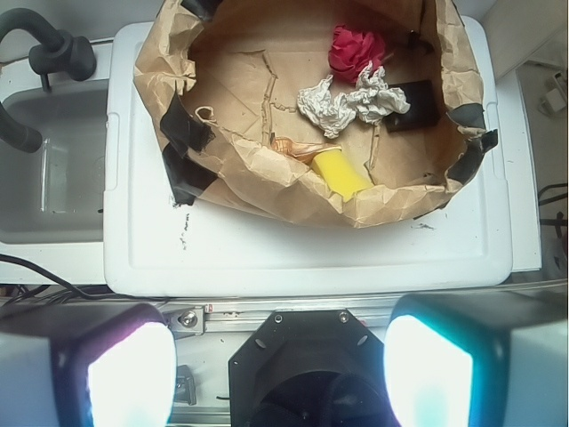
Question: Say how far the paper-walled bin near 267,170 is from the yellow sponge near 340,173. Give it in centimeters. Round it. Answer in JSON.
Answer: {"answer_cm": 11}

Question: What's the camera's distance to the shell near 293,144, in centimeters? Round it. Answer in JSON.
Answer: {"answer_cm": 27}

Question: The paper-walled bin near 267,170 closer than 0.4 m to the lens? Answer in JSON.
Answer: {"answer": true}

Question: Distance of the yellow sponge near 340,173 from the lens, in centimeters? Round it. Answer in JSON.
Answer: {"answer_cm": 27}

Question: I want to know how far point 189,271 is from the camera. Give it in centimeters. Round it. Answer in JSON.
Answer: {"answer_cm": 29}

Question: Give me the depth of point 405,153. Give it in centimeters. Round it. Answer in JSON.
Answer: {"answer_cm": 29}

